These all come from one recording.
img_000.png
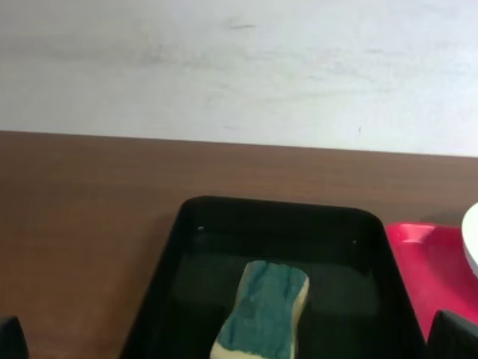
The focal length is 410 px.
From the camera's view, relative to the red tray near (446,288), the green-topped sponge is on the left.
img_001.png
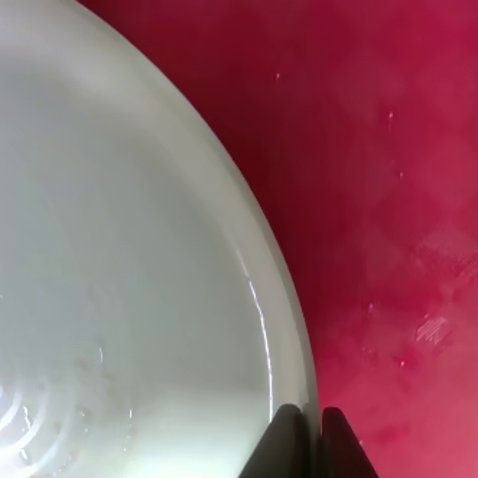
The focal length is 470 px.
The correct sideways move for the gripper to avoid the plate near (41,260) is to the right.
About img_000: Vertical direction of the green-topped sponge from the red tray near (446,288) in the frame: down
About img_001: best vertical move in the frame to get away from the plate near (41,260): down
